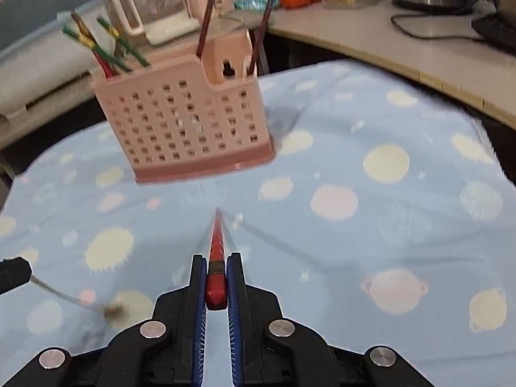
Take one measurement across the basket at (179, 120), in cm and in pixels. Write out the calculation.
True size ≈ 15.9 cm
Edges: (167, 48), (196, 176)
Size in pixels = sqrt((196 - 167)^2 + (176 - 48)^2) = 131 px
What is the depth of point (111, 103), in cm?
35.7
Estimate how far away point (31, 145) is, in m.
0.718
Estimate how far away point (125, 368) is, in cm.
6.3
